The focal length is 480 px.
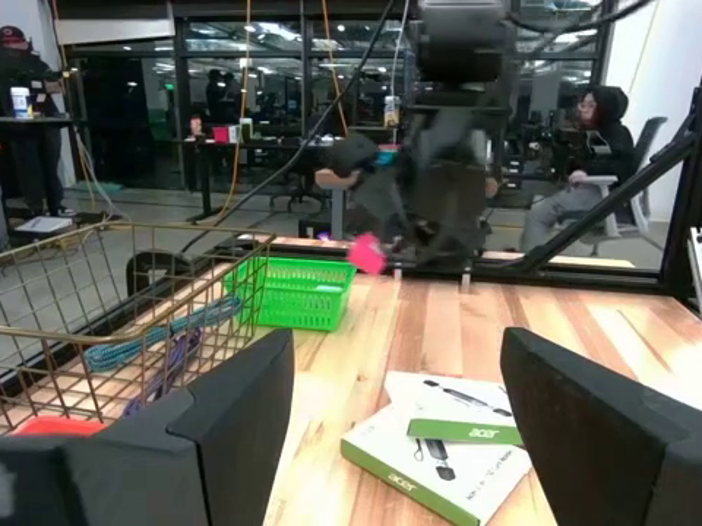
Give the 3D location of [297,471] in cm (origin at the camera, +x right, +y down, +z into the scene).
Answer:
(-3.9, 15.3, 34.6)

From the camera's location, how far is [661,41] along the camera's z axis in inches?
139.32

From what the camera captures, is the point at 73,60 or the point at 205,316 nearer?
the point at 205,316

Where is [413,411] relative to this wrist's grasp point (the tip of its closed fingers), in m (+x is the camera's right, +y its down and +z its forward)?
(0.035, 0.093, 0.248)

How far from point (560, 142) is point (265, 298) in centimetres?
176.1

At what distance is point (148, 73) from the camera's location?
4.076m

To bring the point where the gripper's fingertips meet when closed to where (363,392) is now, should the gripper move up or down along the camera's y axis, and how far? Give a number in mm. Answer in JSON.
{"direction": "down", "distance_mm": 103}

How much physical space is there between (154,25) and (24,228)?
76.66 inches

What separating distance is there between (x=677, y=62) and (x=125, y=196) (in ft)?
15.484

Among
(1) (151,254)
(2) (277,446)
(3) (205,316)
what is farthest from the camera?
(1) (151,254)

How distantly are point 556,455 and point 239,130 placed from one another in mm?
4217

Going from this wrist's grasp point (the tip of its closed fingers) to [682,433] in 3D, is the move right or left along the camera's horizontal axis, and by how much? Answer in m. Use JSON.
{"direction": "right", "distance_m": 0.030}

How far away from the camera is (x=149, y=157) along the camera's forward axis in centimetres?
427.6

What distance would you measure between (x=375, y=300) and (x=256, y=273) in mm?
190

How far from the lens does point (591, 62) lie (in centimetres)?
350.8

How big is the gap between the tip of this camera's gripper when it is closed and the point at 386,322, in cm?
49.8

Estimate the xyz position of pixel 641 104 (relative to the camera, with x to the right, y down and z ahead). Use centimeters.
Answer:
(228.8, -124.9, 366.5)

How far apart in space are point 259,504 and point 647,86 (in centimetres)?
447.6

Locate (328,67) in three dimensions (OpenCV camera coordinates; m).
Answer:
(-0.182, -1.579, 3.846)

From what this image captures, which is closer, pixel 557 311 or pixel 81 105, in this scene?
pixel 557 311

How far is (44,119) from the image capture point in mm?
3554

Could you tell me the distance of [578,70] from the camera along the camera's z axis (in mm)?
3522

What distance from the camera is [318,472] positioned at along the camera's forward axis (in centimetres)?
34.5

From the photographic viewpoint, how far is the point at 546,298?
685 millimetres

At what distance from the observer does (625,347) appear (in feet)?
1.794

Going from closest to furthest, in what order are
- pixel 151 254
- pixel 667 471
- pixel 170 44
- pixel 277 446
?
pixel 667 471
pixel 277 446
pixel 151 254
pixel 170 44

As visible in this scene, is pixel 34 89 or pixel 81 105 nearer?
pixel 34 89
